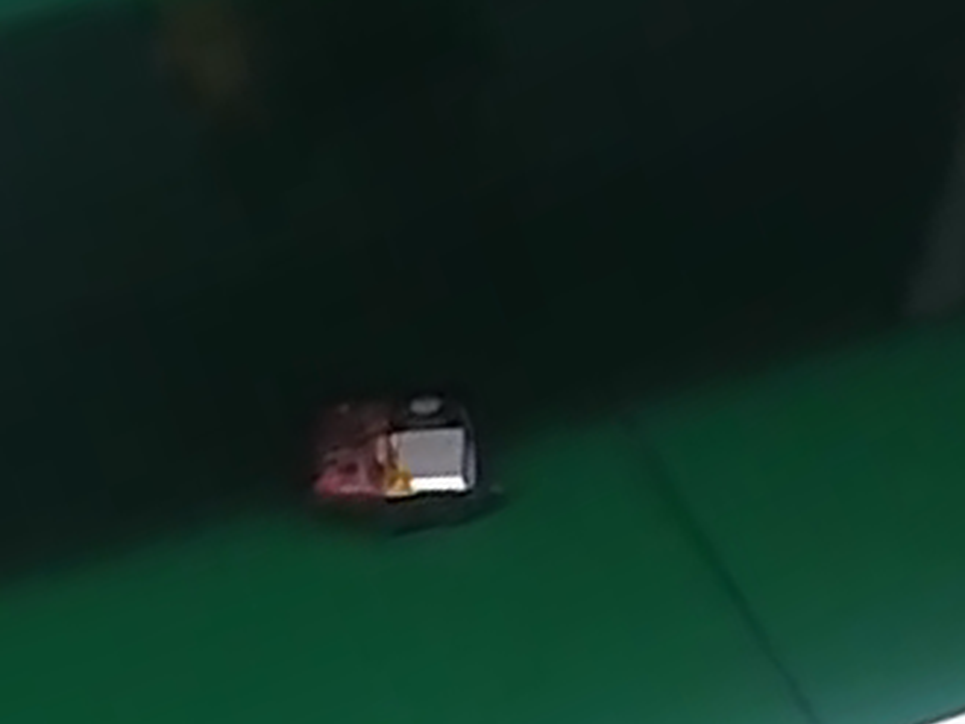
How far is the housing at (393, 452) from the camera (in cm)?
38.6
